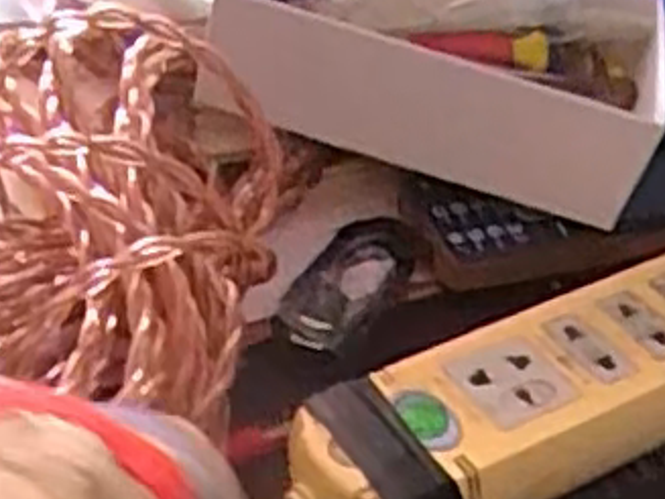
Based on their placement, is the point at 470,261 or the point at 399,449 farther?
the point at 470,261

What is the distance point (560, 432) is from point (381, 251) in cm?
12.7

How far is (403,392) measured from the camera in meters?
0.385

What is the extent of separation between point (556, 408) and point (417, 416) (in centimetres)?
4.3

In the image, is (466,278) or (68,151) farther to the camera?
(466,278)

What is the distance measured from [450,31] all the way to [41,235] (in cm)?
18.0

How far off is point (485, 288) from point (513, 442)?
0.334 ft

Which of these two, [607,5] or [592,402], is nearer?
[592,402]

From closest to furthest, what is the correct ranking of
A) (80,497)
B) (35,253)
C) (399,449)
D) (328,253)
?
(80,497) → (399,449) → (35,253) → (328,253)

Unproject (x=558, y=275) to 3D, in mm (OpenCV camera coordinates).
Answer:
(84, 10, 455)

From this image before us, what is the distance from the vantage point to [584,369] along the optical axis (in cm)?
39.4

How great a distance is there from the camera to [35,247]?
1.405 ft

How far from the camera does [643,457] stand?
1.350 ft

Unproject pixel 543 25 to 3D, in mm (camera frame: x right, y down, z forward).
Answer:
(85, -89, 486)

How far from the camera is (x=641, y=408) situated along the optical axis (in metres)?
0.388

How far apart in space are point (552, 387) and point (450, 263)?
88mm

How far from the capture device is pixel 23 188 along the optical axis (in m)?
0.447

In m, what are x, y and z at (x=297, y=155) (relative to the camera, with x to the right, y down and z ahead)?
(-0.013, -0.036, 0.463)

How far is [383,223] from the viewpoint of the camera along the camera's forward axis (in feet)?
1.572

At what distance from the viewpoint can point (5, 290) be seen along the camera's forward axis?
416mm

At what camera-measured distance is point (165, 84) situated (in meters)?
0.485

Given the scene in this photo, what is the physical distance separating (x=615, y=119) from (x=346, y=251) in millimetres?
113

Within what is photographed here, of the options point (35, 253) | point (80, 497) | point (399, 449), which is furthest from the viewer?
point (35, 253)
